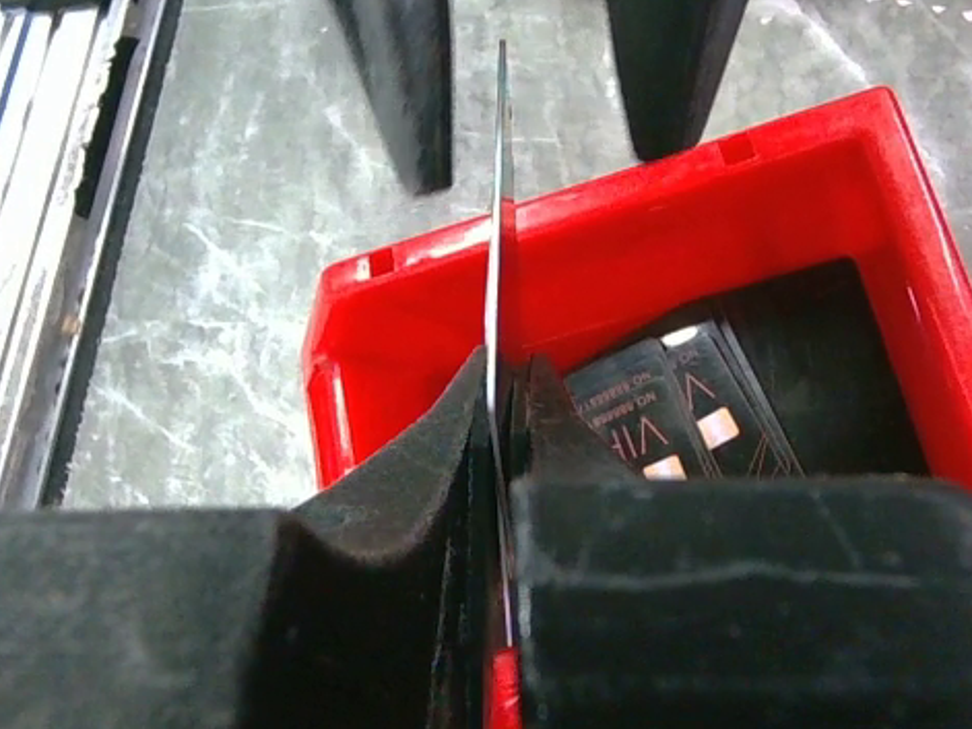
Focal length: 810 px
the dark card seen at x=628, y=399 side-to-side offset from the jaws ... Right: 0.03 m.
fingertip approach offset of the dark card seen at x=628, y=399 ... 0.04 m.
